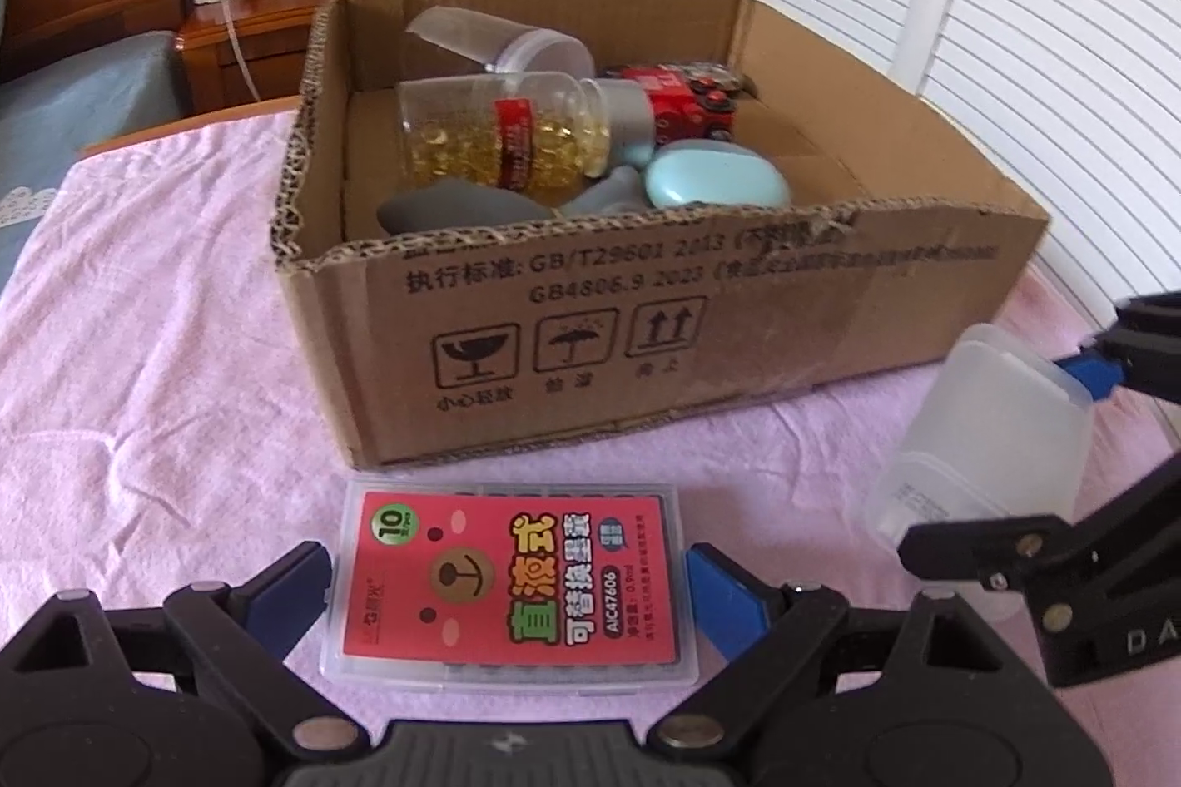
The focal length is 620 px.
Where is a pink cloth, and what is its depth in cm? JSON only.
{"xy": [138, 440], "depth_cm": 17.4}
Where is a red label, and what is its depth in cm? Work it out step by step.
Pixel: (494, 579)
Opposite edges: (352, 575), (669, 583)
Apparent size = √((669 − 352)² + (583 − 575)²) = 317 px
Physical size ≈ 7.3 cm
Depth = focal length × physical size ÷ apparent size = 620 × 7.3 ÷ 317 = 14.3 cm
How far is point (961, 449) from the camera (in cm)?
13.4
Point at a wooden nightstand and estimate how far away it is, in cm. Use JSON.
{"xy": [272, 16], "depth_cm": 64.4}
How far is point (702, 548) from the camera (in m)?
0.133
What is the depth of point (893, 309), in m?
0.165
